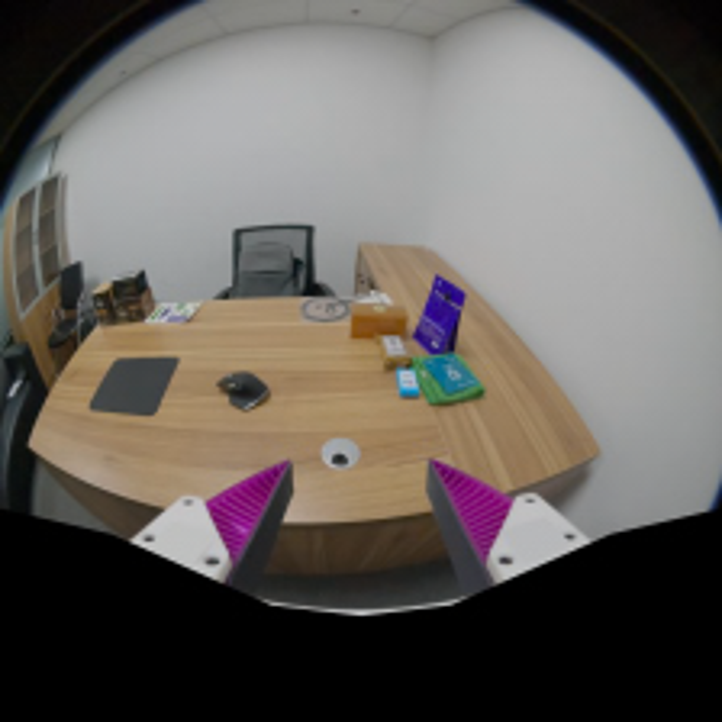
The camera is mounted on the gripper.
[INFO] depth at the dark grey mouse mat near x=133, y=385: 53 centimetres.
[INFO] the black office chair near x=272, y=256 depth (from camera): 122 centimetres.
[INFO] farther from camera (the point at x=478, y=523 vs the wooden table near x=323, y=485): The wooden table near x=323, y=485.
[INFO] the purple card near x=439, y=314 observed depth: 72 centimetres.
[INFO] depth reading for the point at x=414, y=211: 186 centimetres.
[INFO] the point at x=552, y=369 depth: 77 centimetres.
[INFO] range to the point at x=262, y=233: 129 centimetres.
